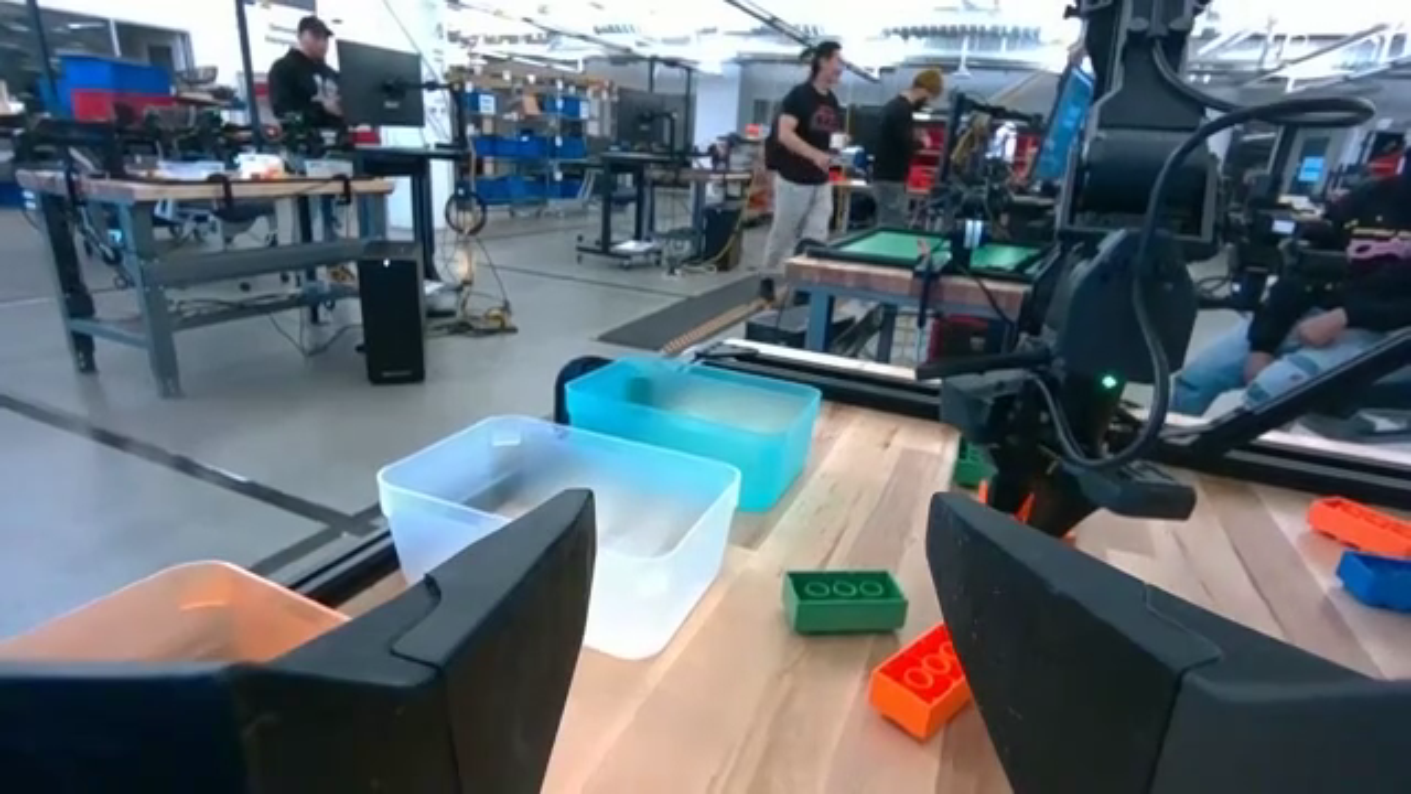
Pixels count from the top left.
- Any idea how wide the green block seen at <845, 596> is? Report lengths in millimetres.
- 36 millimetres
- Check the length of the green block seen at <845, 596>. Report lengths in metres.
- 0.068 metres
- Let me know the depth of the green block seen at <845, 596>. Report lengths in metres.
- 0.395 metres
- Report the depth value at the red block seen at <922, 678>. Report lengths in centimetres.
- 33.7 centimetres
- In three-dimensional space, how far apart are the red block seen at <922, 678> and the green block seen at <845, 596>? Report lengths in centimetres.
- 6.8 centimetres
